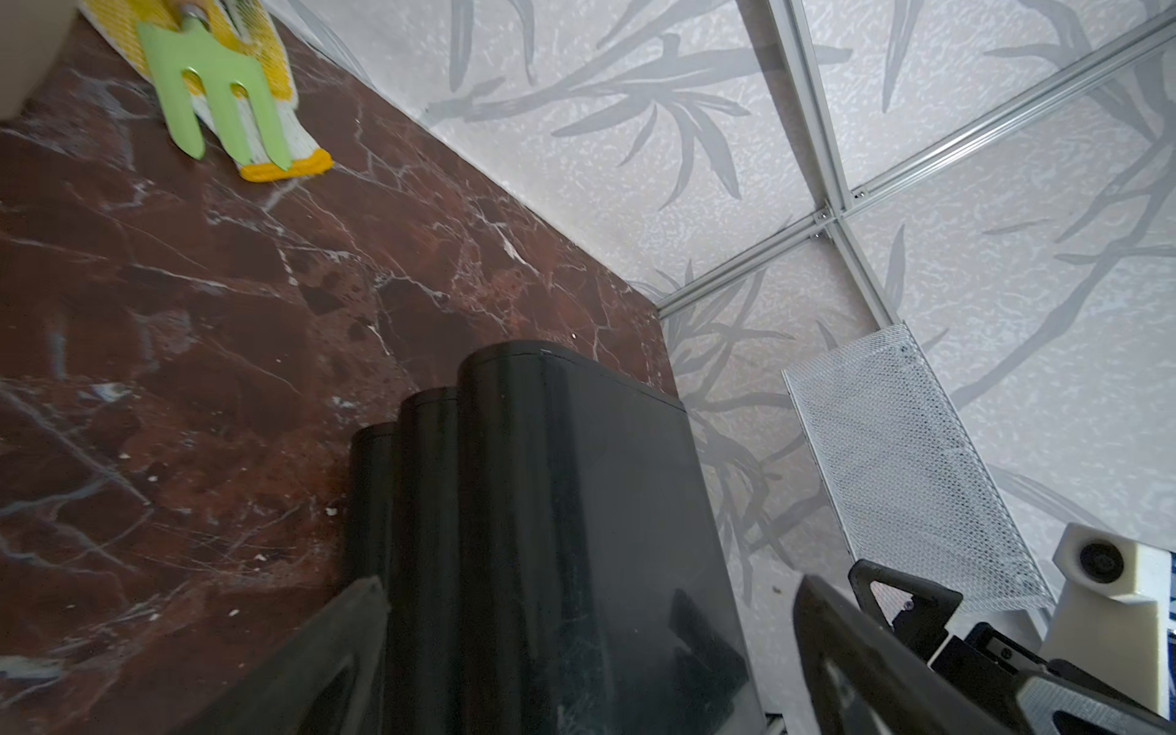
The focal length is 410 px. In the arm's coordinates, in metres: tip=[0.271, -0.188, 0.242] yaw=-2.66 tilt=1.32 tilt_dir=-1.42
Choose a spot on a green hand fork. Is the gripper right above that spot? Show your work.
Green hand fork: at (177, 52)
Where the gripper would land: (225, 669)
Gap right in the image ≈ -0.186 m
Gap up in the image ≈ 0.315 m
Image right, in the arm's axes = (cos(yaw), sin(yaw)) = (cos(-2.66), sin(-2.66)) = (-0.886, -0.463)
Image up, in the arm's axes = (-sin(yaw), cos(yaw)) = (0.463, -0.886)
Move = gap right · image right + gap up · image up = -0.186 · (-0.886, -0.463) + 0.315 · (0.463, -0.886) = (0.311, -0.193) m
Goal = tip + move = (0.271, -0.188) + (0.311, -0.193) = (0.582, -0.381) m
Distance to move = √(0.311² + (-0.193)²) = 0.366 m
Lined up (within 0.02 m)? 0.366 ≥ 0.02, so no
